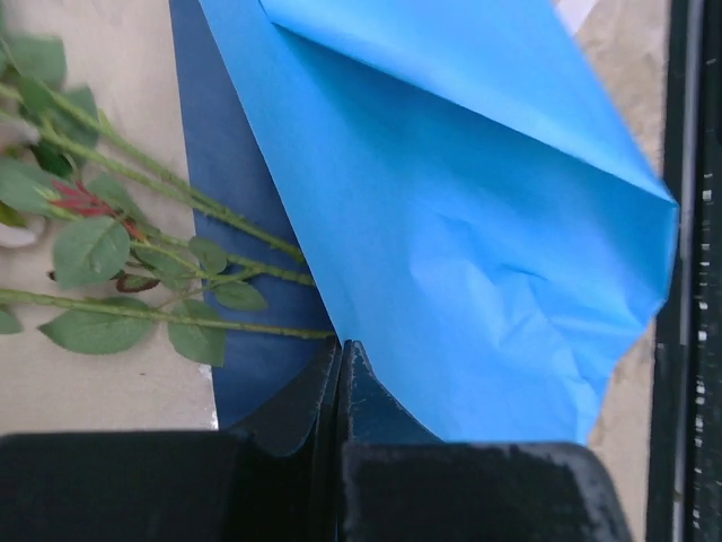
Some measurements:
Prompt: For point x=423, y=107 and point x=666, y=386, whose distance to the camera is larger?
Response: point x=666, y=386

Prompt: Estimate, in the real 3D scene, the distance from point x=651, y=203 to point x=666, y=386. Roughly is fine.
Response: around 17cm

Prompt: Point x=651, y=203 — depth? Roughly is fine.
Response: around 24cm

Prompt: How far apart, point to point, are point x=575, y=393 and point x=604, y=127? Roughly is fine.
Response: around 16cm

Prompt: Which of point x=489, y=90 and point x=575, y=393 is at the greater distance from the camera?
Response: point x=575, y=393

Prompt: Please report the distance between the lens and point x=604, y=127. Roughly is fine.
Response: around 23cm

